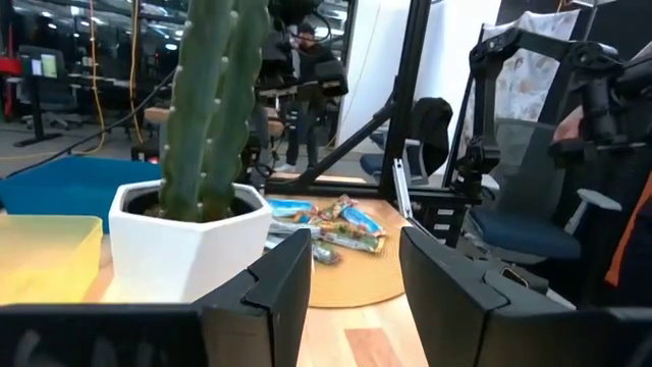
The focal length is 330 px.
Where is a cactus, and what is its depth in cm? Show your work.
Position in the image: (227, 24)
Opposite edges: (172, 100), (248, 116)
Size in pixels = √((248 − 172)² + (116 − 100)²) = 78 px
True size ≈ 6.2 cm
Depth = focal length × true size / size in pixels = 330 × 6.2 / 78 = 26.2 cm
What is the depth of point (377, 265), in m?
0.52
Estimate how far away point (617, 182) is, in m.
1.77
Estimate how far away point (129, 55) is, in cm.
389.7
